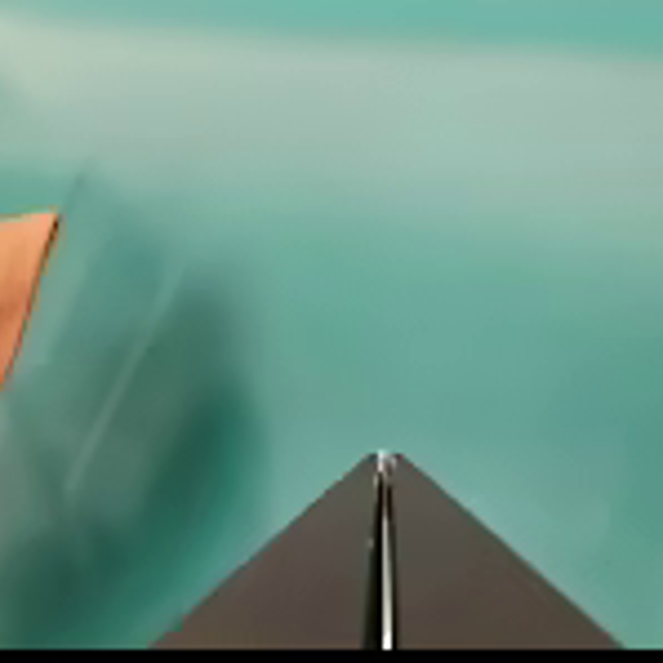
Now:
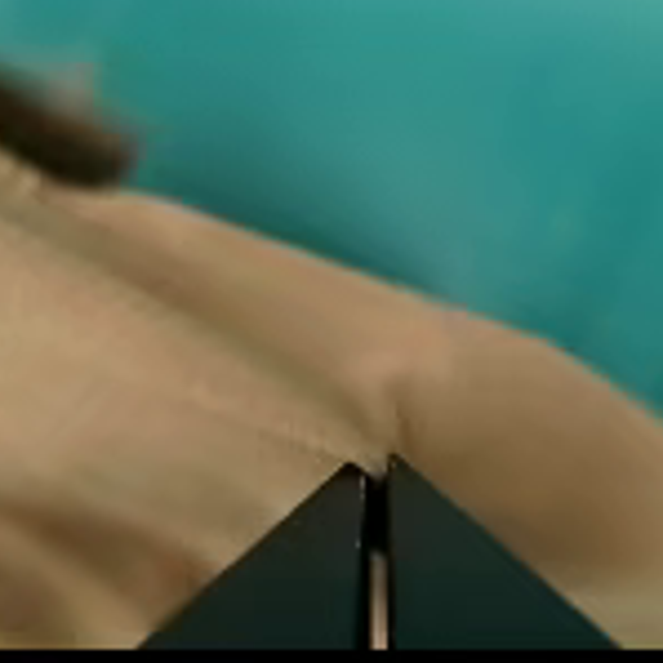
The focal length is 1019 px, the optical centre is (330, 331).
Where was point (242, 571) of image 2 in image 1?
on the gripper
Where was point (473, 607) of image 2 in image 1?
on the gripper
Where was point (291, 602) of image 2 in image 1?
on the gripper
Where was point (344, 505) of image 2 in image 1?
on the gripper
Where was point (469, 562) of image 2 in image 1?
on the gripper
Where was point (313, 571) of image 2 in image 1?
on the gripper
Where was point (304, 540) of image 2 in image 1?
on the gripper
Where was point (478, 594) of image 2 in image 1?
on the gripper
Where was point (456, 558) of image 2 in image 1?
on the gripper
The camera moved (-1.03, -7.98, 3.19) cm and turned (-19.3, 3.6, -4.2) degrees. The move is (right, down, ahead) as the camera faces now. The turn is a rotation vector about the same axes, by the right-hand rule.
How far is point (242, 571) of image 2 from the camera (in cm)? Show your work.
Same point in image 1: it moves with the camera, so can't triangulate
Depth by eye ≈ 12.2 cm
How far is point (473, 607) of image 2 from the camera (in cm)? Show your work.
Same point in image 1: it moves with the camera, so can't triangulate
Depth by eye ≈ 11.1 cm
